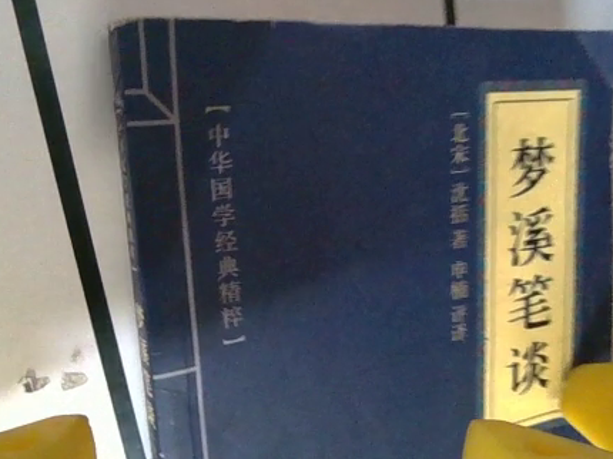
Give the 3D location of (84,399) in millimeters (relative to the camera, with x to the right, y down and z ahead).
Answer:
(-45, 34, 110)

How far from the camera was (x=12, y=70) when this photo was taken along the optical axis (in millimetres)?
96

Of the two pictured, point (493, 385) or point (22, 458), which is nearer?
point (22, 458)

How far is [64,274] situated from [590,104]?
0.449 feet

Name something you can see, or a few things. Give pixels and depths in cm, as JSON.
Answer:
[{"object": "book", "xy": [358, 294], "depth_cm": 12.5}]

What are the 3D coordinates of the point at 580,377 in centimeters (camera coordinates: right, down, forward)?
(7.5, 4.0, 15.8)

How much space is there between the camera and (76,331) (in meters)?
0.107

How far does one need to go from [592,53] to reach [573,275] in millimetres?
59

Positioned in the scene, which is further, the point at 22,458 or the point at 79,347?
the point at 79,347

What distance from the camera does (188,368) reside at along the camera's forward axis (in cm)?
10.8

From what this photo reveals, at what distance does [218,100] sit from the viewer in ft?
0.343

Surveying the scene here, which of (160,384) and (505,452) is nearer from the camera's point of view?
(505,452)

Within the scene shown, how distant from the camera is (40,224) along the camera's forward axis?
102 mm

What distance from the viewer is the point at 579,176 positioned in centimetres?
15.5

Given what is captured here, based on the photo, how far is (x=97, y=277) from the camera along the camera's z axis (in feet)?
0.355

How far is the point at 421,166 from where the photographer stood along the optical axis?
129 millimetres

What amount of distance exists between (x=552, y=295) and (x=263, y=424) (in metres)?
0.088

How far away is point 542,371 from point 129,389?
111 mm
